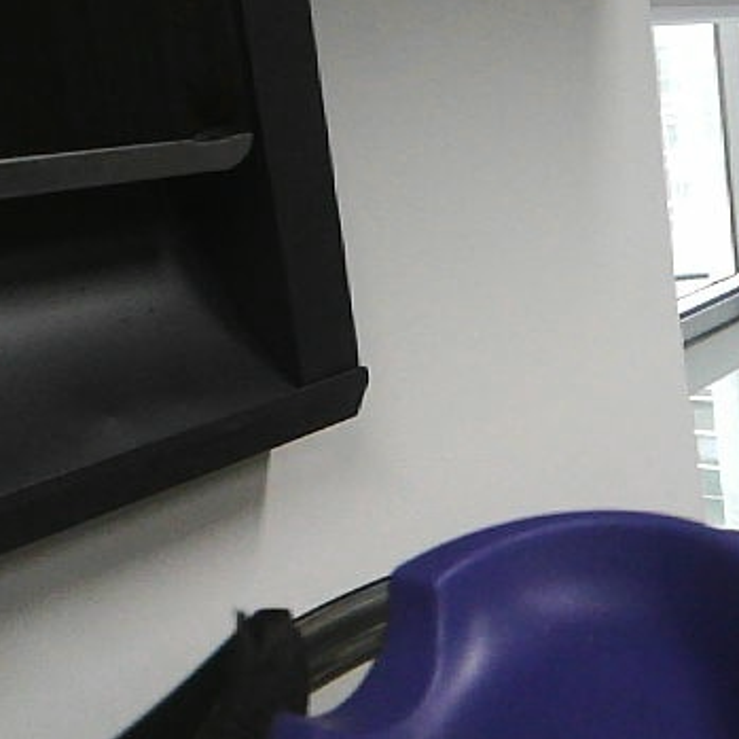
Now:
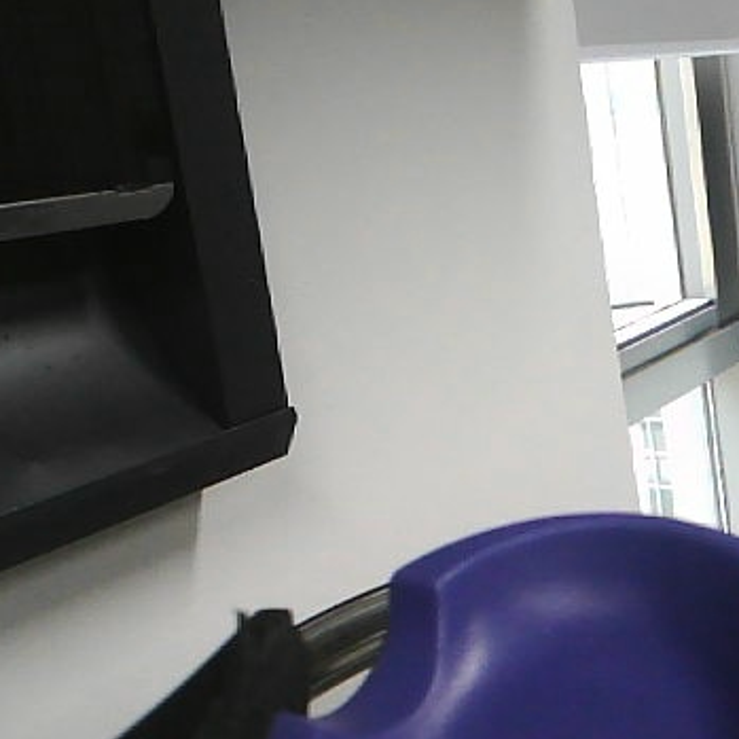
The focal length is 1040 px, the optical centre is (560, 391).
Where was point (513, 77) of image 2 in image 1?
[584, 35]
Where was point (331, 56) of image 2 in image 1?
[404, 9]
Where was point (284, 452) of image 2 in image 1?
[354, 412]
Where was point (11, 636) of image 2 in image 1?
[83, 590]
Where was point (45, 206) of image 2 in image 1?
[125, 154]
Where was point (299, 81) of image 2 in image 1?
[372, 35]
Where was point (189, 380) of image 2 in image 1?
[263, 336]
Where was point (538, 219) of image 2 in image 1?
[606, 183]
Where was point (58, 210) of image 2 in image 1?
[138, 159]
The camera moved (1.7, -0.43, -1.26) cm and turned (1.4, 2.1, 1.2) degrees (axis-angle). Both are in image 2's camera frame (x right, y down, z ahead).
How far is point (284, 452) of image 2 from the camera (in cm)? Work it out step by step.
Same point in image 1: (354, 412)
Lens distortion: small
Without the rotation = (354, 412) rotated by (-1.4, -2.1, -1.2) degrees = (315, 442)
Disparity in x = 315 - 284 = 31 px
Pixels from centre = 315 - 560 = -245 px
Depth = (focal length * move right - pixels from centre * move ahead) / disparity = (1040 * 1.7 - (-245) * (-1.26)) / 31 = (1768 - 308.7) / 31 = 1459.3 / 31 = 47.1 cm
